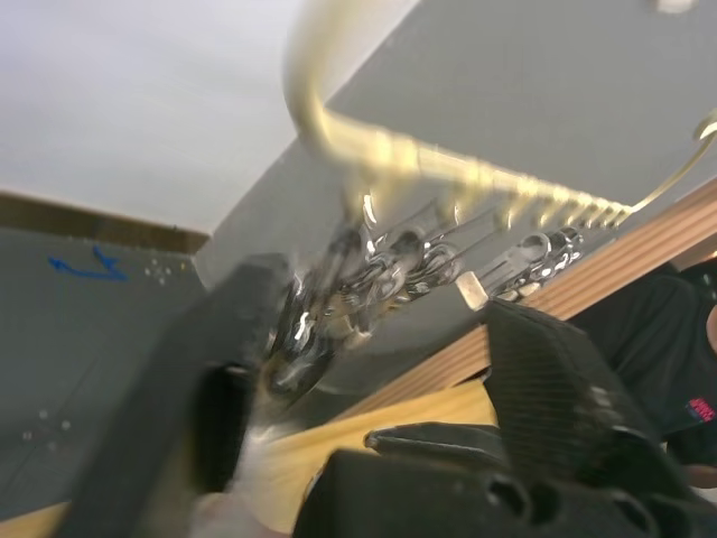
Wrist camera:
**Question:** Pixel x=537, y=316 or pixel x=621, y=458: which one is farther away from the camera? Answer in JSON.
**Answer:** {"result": "pixel x=537, y=316"}

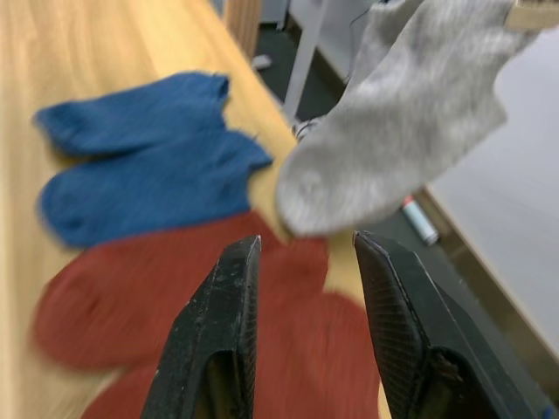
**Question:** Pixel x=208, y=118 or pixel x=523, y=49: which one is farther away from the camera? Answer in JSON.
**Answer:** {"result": "pixel x=208, y=118"}

